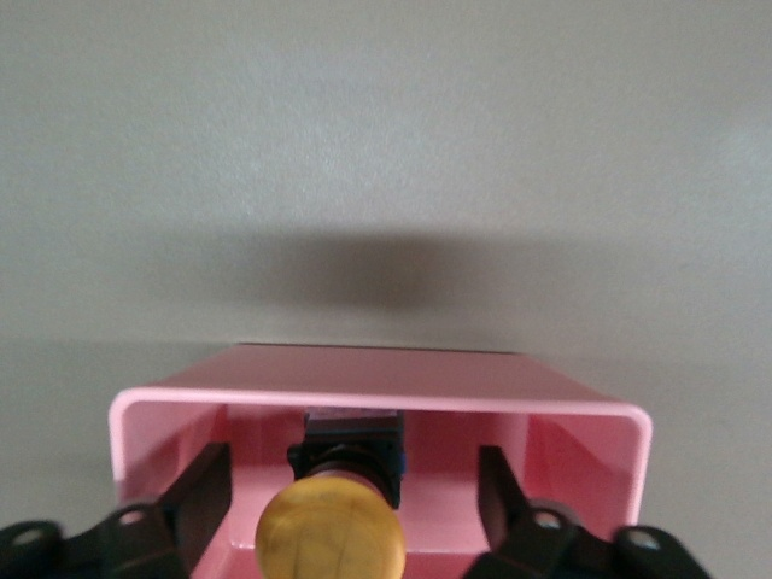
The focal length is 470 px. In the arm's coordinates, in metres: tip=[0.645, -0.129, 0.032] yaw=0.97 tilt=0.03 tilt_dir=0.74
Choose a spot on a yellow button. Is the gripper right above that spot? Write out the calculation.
Yellow button: pixel (328, 537)
Going straight down, the gripper lands at: (358, 461)
Gap right in the picture ~ -0.006 m
Gap up in the picture ~ 0.004 m
Picture right, in the arm's axes = (cos(yaw), sin(yaw)) = (cos(0.97), sin(0.97)) = (0.565, 0.825)
Picture up, in the arm's axes = (-sin(yaw), cos(yaw)) = (-0.825, 0.565)
Move = gap right * picture right + gap up * picture up = -0.006 * (0.565, 0.825) + 0.004 * (-0.825, 0.565) = (-0.007, -0.003) m
New position = tip + move = (0.645, -0.129) + (-0.007, -0.003) = (0.638, -0.132) m
Distance to move = sqrt((-0.007)**2 + (-0.003)**2) = 0.008 m
Lined up (within 0.02 m)? 0.008 < 0.02, so yes
